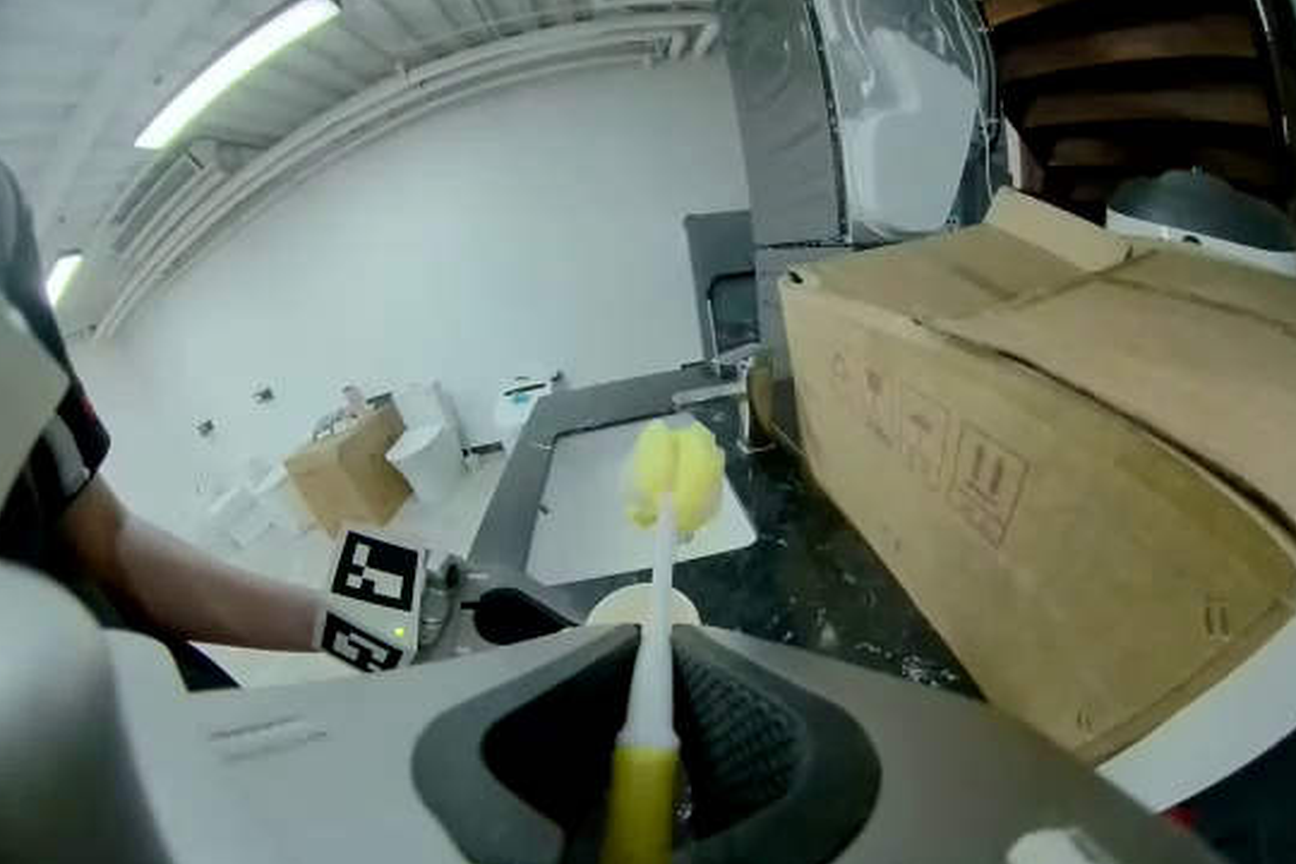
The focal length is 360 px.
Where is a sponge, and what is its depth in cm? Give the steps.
Location: (670, 459)
Opposite edges: (625, 470), (720, 482)
Size in the image = √((720 − 625)² + (482 − 470)²) = 96 px
Real size ≈ 5.0 cm
Distance = focal length × real size / size in the image = 360 × 5.0 / 96 = 18.8 cm
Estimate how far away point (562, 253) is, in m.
2.217
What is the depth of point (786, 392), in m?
0.600
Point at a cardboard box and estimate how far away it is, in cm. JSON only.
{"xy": [346, 481], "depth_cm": 185.0}
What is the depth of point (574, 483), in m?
0.609
